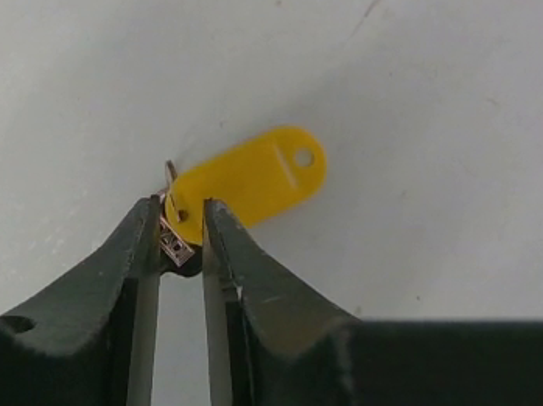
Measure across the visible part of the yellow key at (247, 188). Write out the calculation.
Physical size ~ 2.3 cm
Endpoints: (230, 148), (261, 221)
Size in the image = sqrt((261 - 230)**2 + (221 - 148)**2) = 79 px
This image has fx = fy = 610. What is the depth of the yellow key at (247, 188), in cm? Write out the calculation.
Distance from the camera = focal length * physical size / size in the image = 610 * 2.3 / 79 = 17.8 cm
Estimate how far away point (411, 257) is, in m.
0.17
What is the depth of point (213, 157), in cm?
17.9
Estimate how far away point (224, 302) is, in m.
0.09
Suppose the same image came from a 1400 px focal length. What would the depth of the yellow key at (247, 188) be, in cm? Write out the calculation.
Distance from the camera = focal length * physical size / size in the image = 1400 * 2.3 / 79 = 40.8 cm
